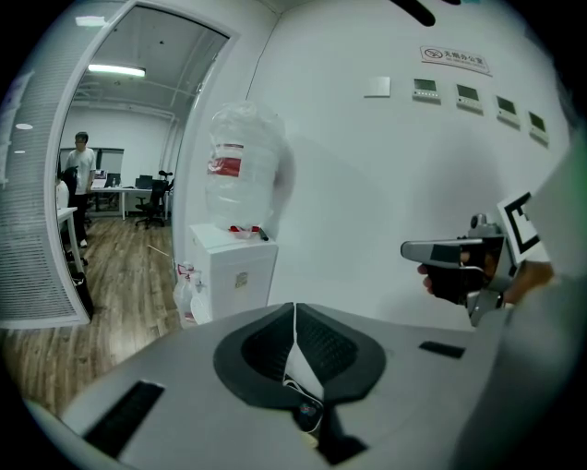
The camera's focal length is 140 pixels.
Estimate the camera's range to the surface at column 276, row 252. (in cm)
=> ~58.3 centimetres
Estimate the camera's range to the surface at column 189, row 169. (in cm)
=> ~76.1 centimetres
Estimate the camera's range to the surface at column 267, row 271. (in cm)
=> ~57.1 centimetres
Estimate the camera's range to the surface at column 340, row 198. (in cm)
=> ~41.3 centimetres
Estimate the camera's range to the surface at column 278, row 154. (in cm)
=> ~48.1 centimetres
